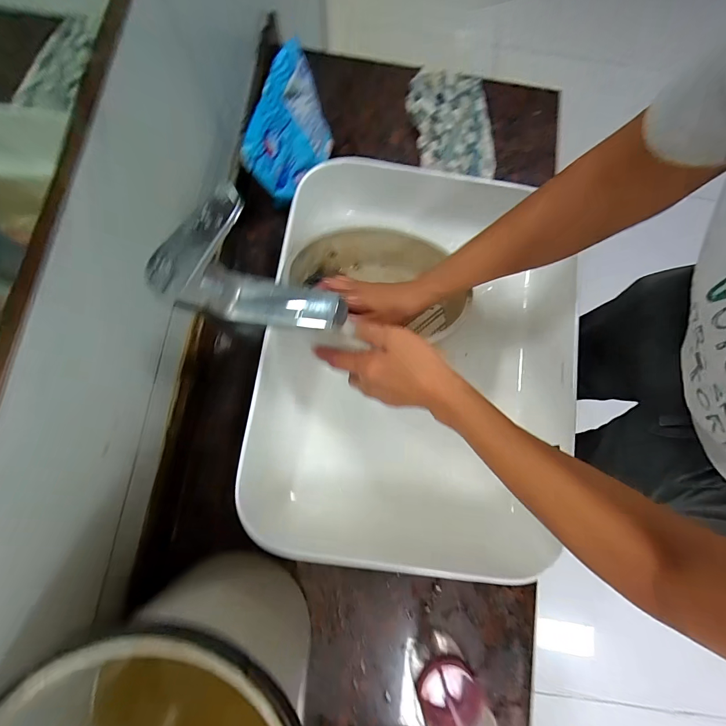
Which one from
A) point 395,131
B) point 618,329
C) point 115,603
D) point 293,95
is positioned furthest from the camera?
point 395,131

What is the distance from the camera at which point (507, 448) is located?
0.311 meters

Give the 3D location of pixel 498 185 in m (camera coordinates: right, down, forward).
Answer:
(0.184, -0.241, 0.481)

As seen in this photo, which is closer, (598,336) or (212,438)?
(212,438)

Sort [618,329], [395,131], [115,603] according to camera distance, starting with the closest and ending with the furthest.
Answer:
[115,603]
[618,329]
[395,131]

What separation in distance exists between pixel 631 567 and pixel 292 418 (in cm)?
39.0

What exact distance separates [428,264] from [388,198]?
0.363 feet

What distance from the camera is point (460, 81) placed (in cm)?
63.9

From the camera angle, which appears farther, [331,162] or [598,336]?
[598,336]

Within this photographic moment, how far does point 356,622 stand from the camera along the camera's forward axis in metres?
0.498

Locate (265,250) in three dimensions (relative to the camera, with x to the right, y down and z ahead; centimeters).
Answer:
(-16.5, -18.9, 59.7)

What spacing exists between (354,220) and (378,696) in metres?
0.685

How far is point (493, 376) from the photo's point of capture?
0.564 meters

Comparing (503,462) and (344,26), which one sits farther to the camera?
(344,26)

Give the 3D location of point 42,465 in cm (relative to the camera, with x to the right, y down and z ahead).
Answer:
(-34.7, 11.1, 38.3)

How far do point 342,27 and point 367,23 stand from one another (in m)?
0.055

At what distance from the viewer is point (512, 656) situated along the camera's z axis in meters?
0.501

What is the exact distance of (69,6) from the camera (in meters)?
0.664

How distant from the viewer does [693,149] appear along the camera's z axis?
251 millimetres

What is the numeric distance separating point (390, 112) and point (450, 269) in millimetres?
391

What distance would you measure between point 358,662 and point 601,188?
64.8 cm

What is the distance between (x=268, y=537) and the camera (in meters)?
0.388

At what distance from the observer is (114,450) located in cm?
42.8
